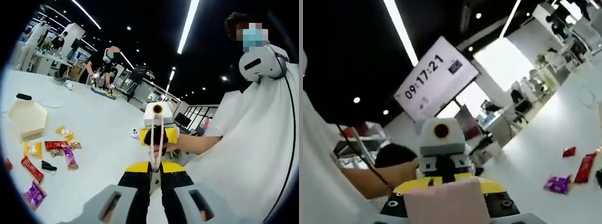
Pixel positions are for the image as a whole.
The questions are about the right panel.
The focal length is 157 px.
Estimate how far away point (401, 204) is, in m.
0.066
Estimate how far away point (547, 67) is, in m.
3.333
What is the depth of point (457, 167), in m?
0.202
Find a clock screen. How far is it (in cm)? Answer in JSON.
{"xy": [435, 77], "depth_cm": 101.1}
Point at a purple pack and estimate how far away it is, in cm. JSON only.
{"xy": [555, 183], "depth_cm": 25.4}
